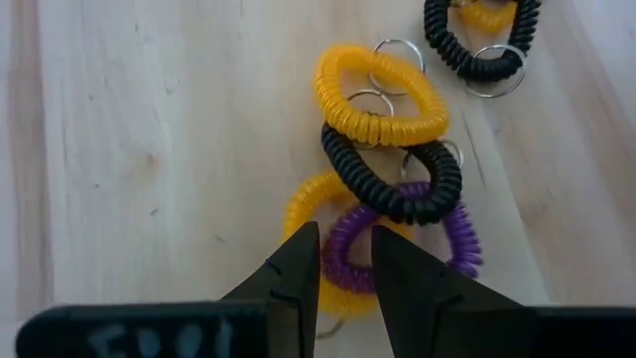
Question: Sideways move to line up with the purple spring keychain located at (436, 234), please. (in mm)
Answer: right by 36 mm

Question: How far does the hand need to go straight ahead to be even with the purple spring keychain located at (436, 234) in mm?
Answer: about 16 mm

